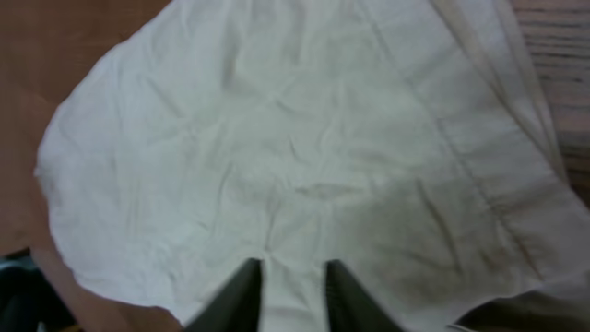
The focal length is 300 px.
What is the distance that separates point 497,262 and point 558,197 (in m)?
0.04

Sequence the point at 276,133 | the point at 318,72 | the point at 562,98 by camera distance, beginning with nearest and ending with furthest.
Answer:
1. the point at 562,98
2. the point at 318,72
3. the point at 276,133

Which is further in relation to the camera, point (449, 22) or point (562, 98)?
point (449, 22)

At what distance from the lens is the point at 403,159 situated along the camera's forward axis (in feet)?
0.57

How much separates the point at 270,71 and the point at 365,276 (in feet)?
0.53

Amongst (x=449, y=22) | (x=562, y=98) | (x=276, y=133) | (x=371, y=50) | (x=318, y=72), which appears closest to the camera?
(x=562, y=98)

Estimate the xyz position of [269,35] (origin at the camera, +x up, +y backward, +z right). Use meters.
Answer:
(0.095, -0.219, -0.017)

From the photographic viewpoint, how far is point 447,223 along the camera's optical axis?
0.17 m

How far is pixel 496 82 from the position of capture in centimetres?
14.4

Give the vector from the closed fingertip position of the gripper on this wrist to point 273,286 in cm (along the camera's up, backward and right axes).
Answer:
(-6.6, -15.3, -1.6)

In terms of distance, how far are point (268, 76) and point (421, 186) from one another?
5.23 inches

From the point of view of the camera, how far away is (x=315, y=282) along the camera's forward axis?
0.736 feet

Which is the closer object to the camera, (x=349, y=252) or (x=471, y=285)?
(x=471, y=285)

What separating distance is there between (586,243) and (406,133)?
94 mm

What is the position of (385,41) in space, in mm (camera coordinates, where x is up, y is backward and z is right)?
(71, -171, 54)

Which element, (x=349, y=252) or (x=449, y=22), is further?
(x=349, y=252)

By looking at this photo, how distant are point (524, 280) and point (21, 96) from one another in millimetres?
840

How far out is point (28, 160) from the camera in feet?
2.13

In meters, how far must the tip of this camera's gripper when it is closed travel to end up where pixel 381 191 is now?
0.11

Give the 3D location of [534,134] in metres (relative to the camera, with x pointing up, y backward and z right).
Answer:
(0.014, -0.138, 0.113)

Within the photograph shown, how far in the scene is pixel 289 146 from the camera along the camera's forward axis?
8.78 inches

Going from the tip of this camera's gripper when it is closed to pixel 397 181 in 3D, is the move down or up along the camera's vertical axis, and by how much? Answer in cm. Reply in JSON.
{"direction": "up", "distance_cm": 2.5}

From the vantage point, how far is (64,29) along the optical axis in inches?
17.16

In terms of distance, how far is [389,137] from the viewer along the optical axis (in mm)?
178

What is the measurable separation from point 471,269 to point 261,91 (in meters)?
0.18

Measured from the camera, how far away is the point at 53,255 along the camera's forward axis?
2.106 ft

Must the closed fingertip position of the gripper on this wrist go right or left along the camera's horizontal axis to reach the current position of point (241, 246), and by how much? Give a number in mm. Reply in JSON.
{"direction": "left", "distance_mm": 45}
